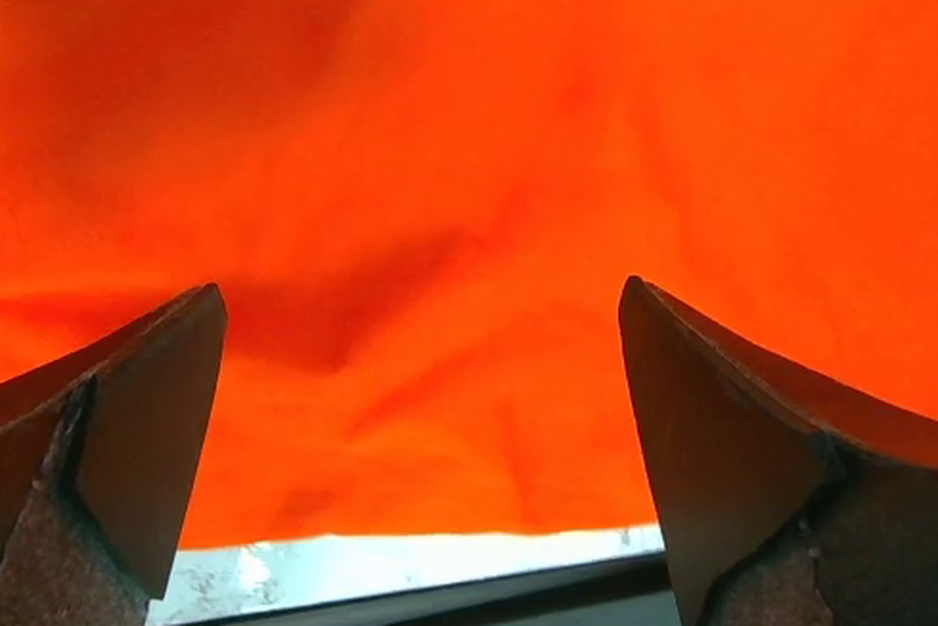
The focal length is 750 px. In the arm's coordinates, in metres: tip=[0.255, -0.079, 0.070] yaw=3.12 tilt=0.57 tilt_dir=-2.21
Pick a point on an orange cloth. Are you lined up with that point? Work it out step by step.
Orange cloth: at (412, 44)
Spot straight below the gripper: (341, 191)
Error right in the image ≈ 0.020 m
Error up in the image ≈ 0.038 m
Image right, in the arm's axes = (cos(yaw), sin(yaw)) = (cos(3.12), sin(3.12)) = (-1.000, 0.022)
Image up, in the arm's axes = (-sin(yaw), cos(yaw)) = (-0.022, -1.000)
Move = error right × image right + error up × image up = 0.020 × (-1.000, 0.022) + 0.038 × (-0.022, -1.000) = (-0.021, -0.038) m
New position = tip + move = (0.255, -0.079) + (-0.021, -0.038) = (0.234, -0.117) m
Distance to move = √((-0.021)² + (-0.038)²) = 0.043 m
Lined up (within 0.02 m)? 0.043 ≥ 0.02, so no
